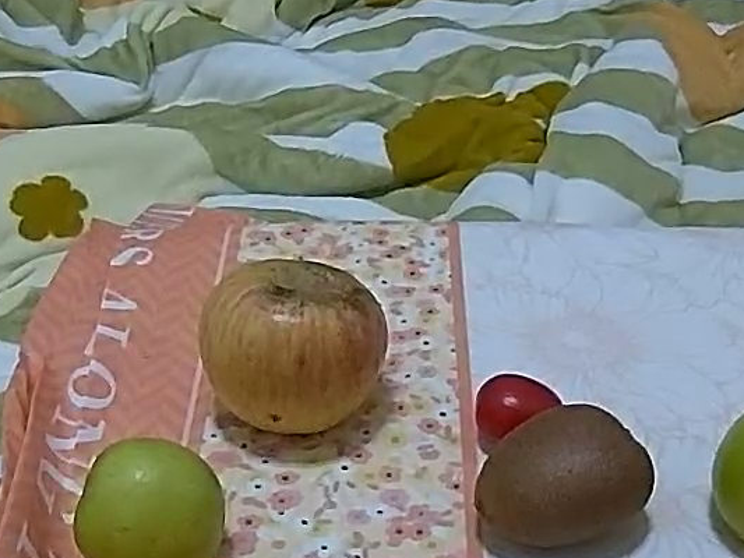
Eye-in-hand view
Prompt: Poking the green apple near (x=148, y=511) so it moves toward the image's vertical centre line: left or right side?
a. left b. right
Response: a. left

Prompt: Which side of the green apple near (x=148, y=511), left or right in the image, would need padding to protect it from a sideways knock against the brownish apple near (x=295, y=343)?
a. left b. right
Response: b. right

